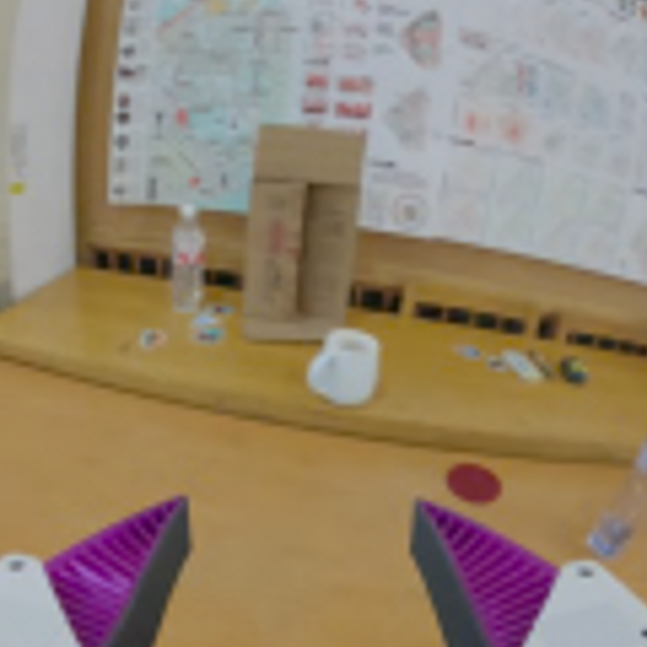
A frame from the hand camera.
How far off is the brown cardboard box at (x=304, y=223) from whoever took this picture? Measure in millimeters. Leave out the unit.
968
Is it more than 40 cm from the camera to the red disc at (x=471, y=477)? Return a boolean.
True
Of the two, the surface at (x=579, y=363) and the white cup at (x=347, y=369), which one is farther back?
surface at (x=579, y=363)
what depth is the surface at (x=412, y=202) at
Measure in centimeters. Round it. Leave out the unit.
106
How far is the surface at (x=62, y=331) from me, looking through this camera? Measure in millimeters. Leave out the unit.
838
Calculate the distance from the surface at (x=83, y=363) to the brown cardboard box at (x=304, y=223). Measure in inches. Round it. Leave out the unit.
20
